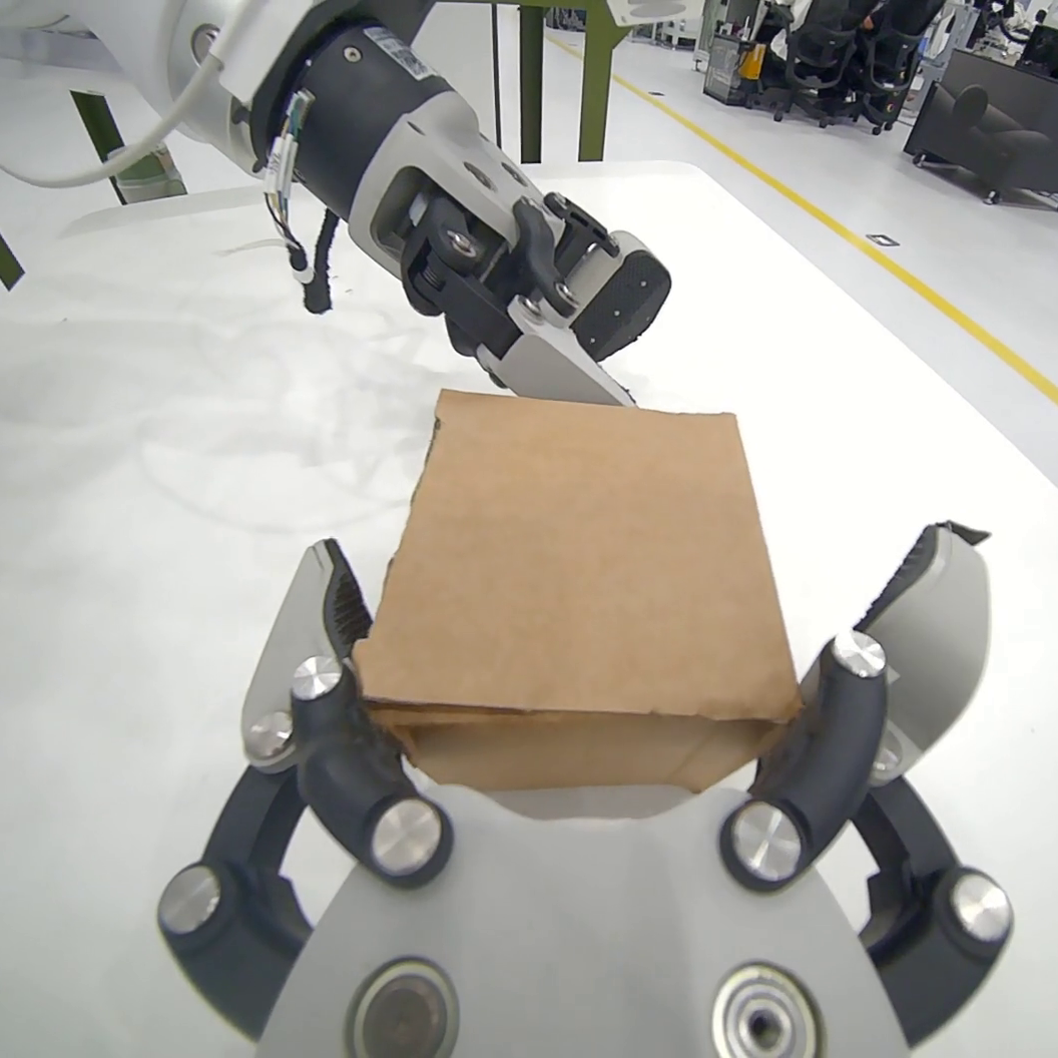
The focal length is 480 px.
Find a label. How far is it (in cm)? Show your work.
Pixel: (385, 38)
Edges: (370, 27), (429, 76)
Size in pixels = √((429 − 370)² + (76 − 27)²) = 77 px
Real size ≈ 2.2 cm
Distance from the camera = focal length × real size / size in pixels = 480 × 2.2 / 77 = 13.7 cm
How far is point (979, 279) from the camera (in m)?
1.892
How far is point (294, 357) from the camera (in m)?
0.270
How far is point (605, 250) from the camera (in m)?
0.203
